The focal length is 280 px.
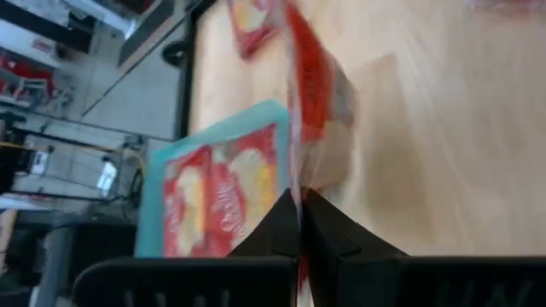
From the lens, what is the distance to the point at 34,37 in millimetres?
4212

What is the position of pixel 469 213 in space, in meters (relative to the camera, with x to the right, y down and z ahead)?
(0.138, 0.041, 0.194)

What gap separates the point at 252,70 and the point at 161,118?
241.5 centimetres

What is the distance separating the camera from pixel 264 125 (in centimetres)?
28.4

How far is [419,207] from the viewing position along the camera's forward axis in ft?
0.709

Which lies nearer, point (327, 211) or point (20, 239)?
point (327, 211)

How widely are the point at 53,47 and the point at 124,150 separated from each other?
3.045 m

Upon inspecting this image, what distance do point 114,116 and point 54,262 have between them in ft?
6.579

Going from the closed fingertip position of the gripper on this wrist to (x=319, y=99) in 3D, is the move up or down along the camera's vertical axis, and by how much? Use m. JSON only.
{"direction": "up", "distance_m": 0.041}

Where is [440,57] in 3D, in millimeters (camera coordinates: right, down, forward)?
(140, -83, 231)

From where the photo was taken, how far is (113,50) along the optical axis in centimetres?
422.8

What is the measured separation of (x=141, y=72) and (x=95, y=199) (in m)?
1.528

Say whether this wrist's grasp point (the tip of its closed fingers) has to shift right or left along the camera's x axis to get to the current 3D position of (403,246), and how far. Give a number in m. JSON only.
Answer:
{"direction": "right", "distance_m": 0.092}

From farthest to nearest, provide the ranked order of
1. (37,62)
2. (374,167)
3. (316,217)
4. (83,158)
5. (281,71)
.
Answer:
(37,62)
(83,158)
(281,71)
(374,167)
(316,217)

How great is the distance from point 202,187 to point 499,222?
11.04 inches

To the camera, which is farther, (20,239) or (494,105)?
(20,239)

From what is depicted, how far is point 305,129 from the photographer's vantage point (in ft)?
0.311

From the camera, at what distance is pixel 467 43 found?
22.0 cm

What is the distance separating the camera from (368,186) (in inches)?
9.77

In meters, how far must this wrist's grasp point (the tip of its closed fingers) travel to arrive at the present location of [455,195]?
0.154

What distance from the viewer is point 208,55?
49.8cm

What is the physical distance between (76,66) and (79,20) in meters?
0.732

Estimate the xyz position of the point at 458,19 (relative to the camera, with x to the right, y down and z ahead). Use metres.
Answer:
(0.153, -0.115, 0.229)

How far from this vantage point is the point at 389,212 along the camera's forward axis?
230 millimetres

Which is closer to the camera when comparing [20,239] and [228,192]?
[228,192]

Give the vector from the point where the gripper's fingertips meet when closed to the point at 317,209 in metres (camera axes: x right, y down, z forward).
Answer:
(0.003, -0.003, -0.026)

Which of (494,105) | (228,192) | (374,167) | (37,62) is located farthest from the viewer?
(37,62)
